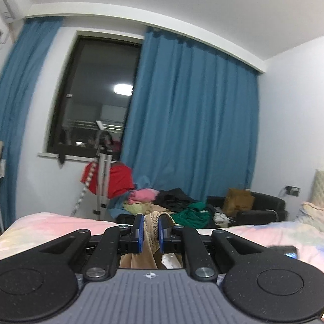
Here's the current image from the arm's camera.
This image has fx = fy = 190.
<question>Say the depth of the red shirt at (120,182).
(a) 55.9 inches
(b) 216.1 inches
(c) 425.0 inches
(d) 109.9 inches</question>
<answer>(a)</answer>
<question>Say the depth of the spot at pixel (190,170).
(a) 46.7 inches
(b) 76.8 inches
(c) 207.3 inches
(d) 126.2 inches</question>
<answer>(b)</answer>
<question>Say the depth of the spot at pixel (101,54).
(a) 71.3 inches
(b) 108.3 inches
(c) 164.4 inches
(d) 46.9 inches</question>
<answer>(a)</answer>
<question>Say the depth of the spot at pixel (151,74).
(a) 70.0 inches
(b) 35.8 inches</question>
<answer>(a)</answer>
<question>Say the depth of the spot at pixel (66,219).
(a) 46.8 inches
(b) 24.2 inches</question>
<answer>(b)</answer>
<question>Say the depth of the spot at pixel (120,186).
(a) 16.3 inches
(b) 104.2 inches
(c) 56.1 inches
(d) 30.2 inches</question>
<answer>(c)</answer>
